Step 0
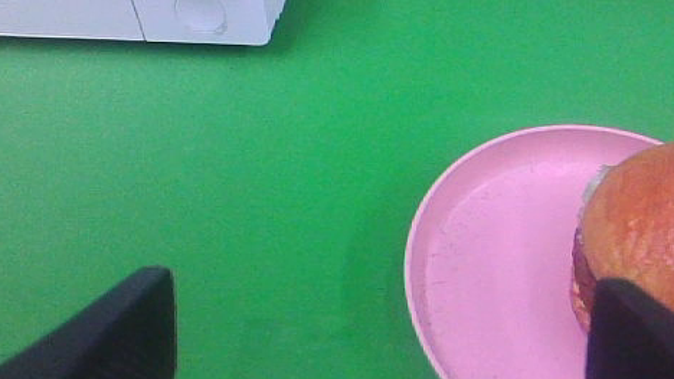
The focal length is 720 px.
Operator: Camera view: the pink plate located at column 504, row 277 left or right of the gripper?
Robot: right
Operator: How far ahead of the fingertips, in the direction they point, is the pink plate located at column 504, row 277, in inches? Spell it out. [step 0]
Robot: ten inches
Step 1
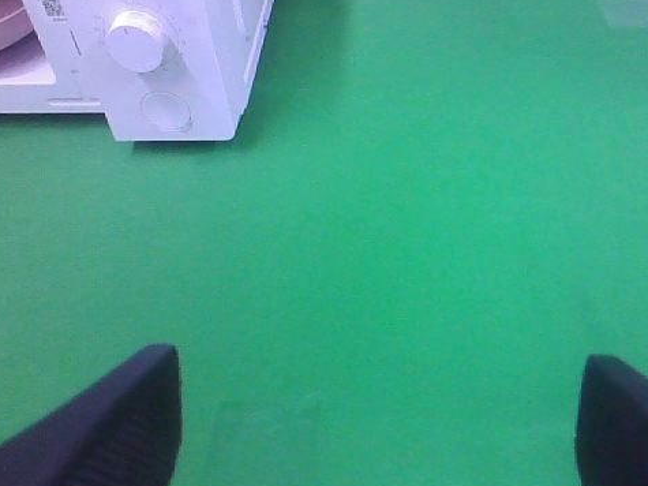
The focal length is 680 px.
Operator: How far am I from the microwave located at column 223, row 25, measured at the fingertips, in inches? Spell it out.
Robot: sixteen inches
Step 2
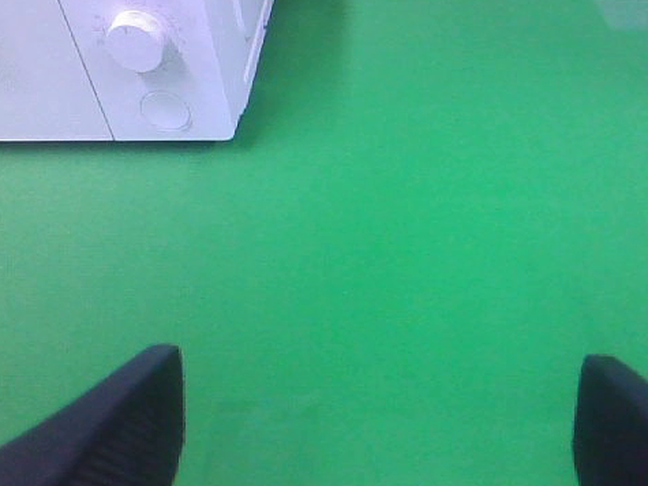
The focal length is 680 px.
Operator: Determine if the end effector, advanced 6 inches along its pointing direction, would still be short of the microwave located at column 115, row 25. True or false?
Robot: true
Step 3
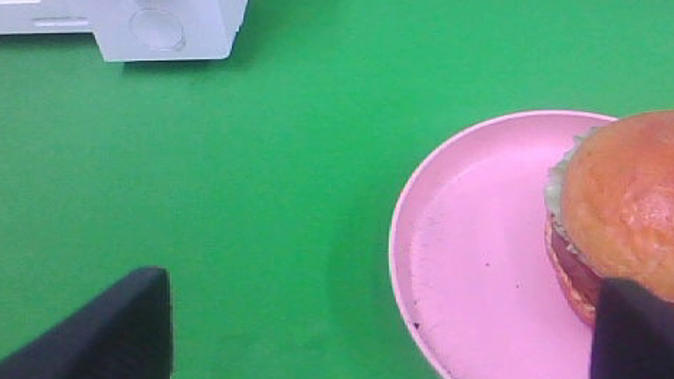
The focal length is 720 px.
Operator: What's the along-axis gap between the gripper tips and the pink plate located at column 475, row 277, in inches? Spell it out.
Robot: nine inches
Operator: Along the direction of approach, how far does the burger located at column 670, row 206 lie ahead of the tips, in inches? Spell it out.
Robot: seven inches
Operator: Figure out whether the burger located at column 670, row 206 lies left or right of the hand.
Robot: right
